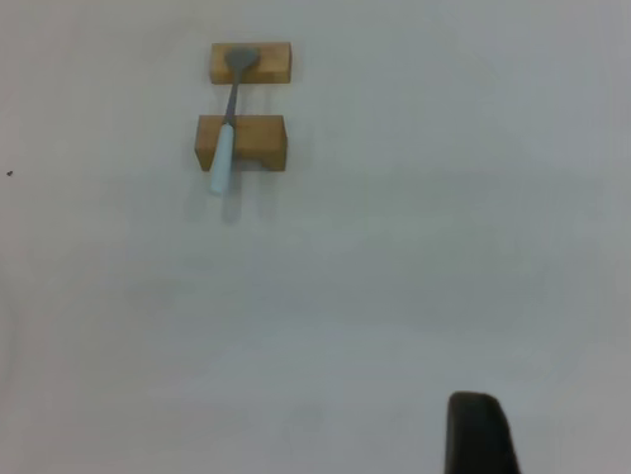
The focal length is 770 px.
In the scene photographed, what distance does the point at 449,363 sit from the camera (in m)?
0.48

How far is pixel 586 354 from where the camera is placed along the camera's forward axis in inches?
18.65

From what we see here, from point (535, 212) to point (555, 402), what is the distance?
0.13 m

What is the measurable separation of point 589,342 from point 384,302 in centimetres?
12.9

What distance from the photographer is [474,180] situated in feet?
1.76

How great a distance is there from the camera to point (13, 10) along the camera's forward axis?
25.33 inches

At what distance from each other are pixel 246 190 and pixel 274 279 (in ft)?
0.24

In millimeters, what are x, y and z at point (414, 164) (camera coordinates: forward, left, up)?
(547, -71, 52)

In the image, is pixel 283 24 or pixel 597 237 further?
pixel 283 24

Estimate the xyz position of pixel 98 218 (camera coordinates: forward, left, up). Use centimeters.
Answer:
(54.5, 15.2, 1.3)

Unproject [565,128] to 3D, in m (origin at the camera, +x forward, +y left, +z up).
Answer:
(0.552, -0.180, 0.078)

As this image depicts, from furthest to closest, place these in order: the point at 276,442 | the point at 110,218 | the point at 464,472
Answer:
the point at 110,218, the point at 276,442, the point at 464,472

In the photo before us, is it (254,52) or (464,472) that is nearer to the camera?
(464,472)

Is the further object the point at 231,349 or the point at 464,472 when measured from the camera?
the point at 231,349

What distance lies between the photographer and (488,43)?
593 millimetres

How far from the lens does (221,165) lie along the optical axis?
51.8 centimetres

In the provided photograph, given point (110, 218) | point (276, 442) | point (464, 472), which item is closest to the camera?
point (464, 472)

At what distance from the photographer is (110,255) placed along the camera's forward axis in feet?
1.74

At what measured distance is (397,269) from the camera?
1.673 feet

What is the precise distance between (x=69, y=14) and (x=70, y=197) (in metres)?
0.18

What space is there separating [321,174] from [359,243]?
63 mm

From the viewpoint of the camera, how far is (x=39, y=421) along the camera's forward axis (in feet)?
1.57

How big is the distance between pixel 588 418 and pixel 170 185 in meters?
0.32
